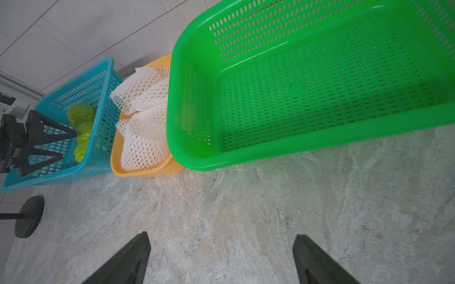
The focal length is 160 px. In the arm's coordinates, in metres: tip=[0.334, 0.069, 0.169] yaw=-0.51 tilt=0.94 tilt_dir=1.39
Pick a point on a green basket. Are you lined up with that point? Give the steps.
Green basket: pixel (293, 76)
Spot straight below the gripper: (266, 231)
Gap right in the picture ≈ 0.073 m
Gap up in the picture ≈ 0.234 m
Picture right, in the arm's axes = (cos(yaw), sin(yaw)) = (cos(-0.51), sin(-0.51)) = (0.873, -0.488)
Picture up, in the arm's axes = (-sin(yaw), cos(yaw)) = (0.488, 0.873)
Move = gap right × picture right + gap up × picture up = 0.073 × (0.873, -0.488) + 0.234 × (0.488, 0.873) = (0.178, 0.169) m
Goal = tip + move = (0.334, 0.069) + (0.178, 0.169) = (0.512, 0.238) m
Distance to move = √(0.178² + 0.169²) = 0.245 m
Lined up (within 0.02 m)? 0.245 ≥ 0.02, so no
